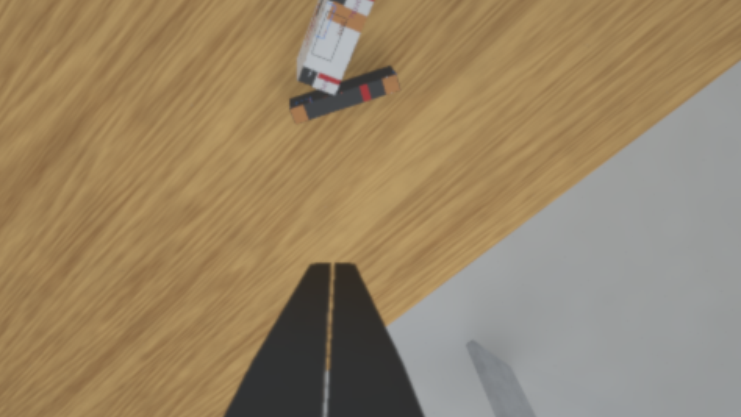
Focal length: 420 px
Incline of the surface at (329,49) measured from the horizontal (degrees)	0
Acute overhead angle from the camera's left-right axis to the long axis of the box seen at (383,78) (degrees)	15
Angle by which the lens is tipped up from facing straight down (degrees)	36
